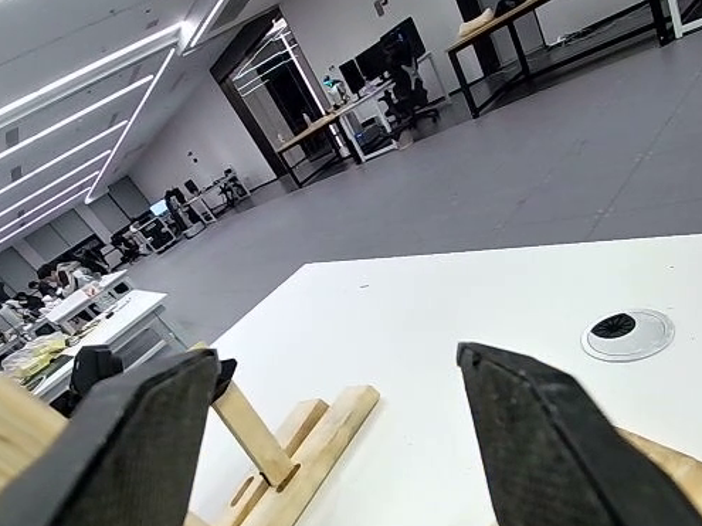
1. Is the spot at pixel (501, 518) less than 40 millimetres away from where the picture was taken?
no
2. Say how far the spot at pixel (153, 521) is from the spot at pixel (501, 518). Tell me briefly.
Roughly 63 millimetres.
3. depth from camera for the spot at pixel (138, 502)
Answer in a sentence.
That's 63 millimetres.
